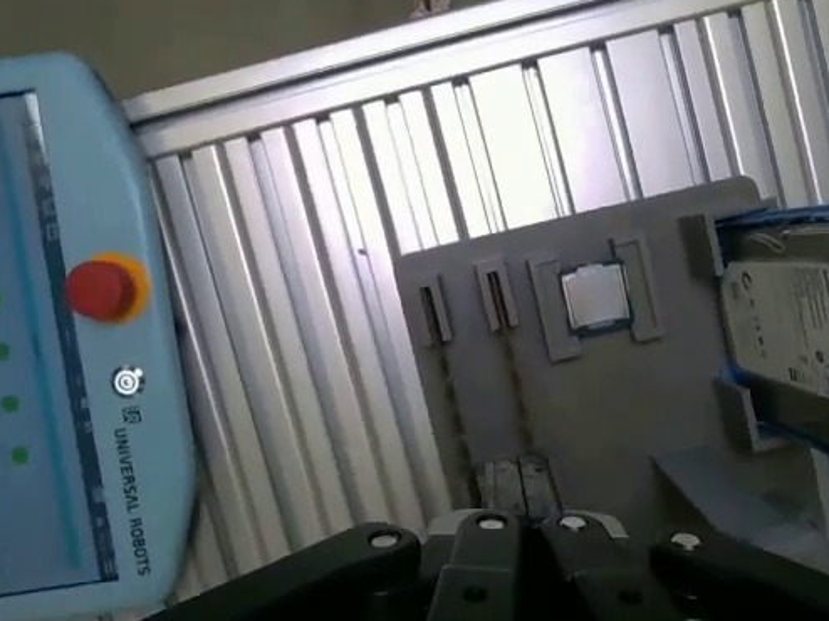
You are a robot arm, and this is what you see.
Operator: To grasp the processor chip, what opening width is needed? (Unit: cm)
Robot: 3.3 cm
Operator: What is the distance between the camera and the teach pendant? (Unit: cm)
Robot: 34.4 cm
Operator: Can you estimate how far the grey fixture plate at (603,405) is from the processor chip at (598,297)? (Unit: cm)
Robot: 6.2 cm
